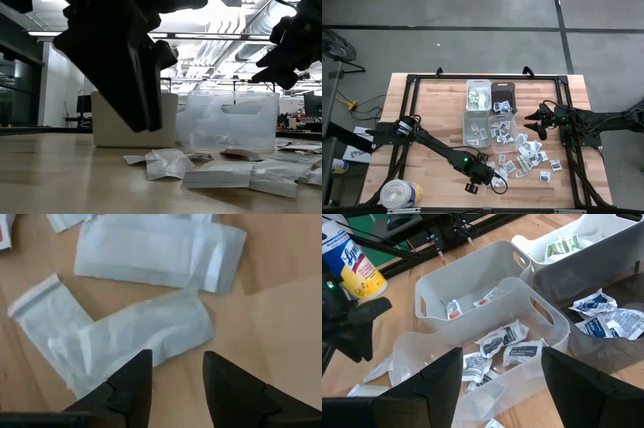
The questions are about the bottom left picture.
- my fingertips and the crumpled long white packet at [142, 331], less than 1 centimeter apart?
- no
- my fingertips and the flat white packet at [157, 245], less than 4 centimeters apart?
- no
